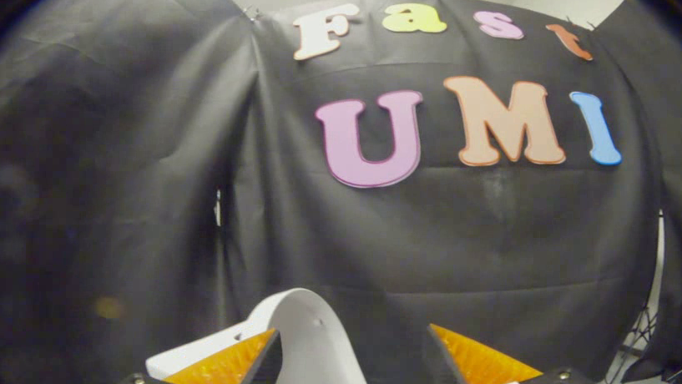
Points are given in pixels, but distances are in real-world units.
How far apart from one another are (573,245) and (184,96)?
123.2 centimetres

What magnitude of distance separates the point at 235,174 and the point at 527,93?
95.3 cm

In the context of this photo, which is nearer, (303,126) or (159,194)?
(159,194)

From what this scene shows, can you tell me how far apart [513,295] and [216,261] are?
839mm

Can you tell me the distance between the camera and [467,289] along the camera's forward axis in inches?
24.66

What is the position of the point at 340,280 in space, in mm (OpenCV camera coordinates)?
(-4, 283, 724)

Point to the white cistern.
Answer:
(193, 353)

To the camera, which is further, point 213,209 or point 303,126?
point 303,126

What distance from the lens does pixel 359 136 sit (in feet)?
2.577

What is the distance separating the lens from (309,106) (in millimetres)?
855

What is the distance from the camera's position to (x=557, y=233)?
586 mm

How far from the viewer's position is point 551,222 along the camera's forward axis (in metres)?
0.599

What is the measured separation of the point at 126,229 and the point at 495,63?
3.964 feet

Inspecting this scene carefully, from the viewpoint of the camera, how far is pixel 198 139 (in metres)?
0.683

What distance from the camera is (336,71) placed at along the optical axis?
0.862 m

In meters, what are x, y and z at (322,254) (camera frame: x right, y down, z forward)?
(-0.053, 0.199, 0.748)

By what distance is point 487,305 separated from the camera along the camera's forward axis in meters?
0.598

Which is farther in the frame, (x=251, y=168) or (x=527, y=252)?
(x=251, y=168)
